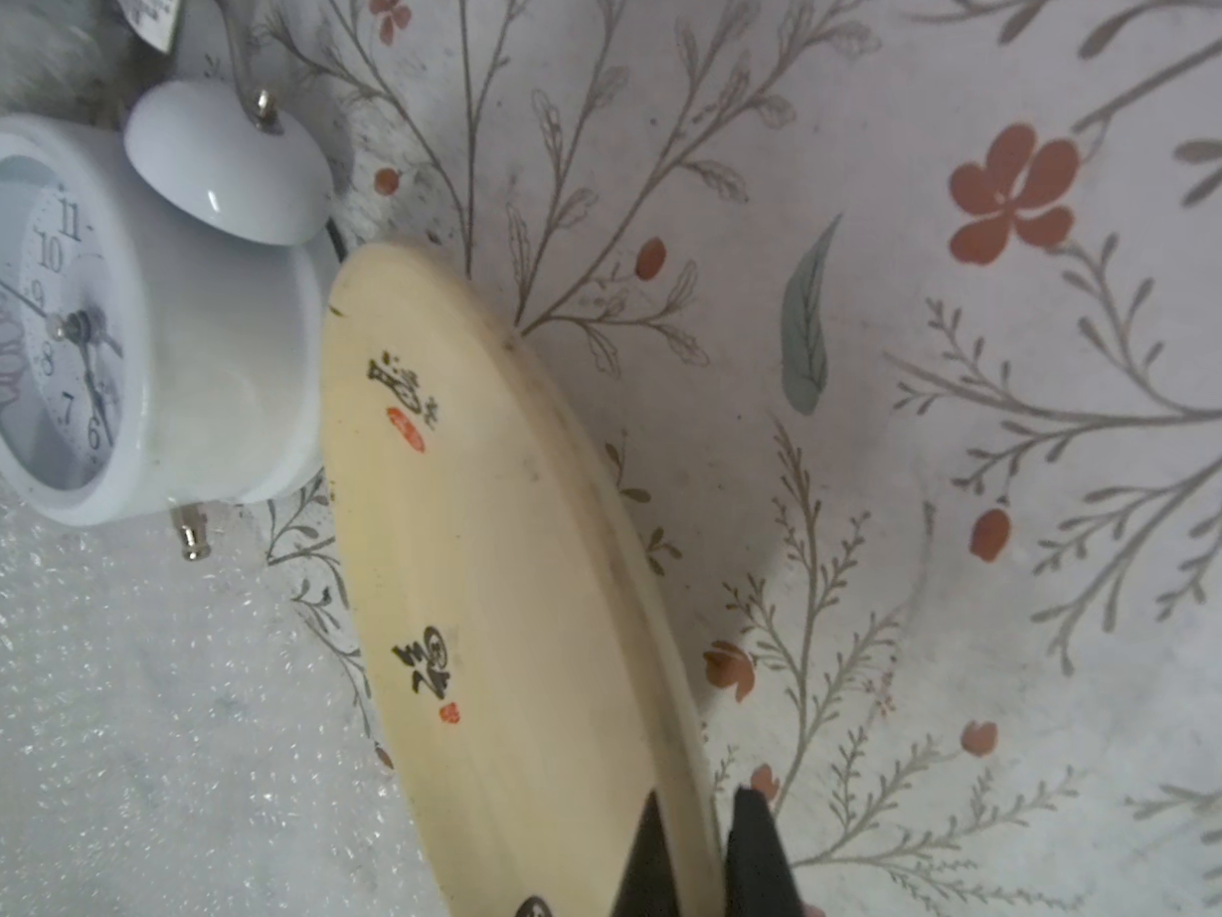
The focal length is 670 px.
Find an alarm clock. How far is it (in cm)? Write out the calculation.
Position in the image: (136, 254)
Edges: (112, 519), (156, 87)
Span in pixels = √((156 - 112)² + (519 - 87)²) = 434 px
Actual span ≈ 8.5 cm
Depth = focal length · actual span / span in pixels = 670 · 8.5 / 434 = 13.1 cm
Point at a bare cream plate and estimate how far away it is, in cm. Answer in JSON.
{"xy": [488, 764], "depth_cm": 16.5}
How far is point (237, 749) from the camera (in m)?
0.237
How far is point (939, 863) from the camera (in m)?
0.131
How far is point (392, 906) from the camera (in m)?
0.216
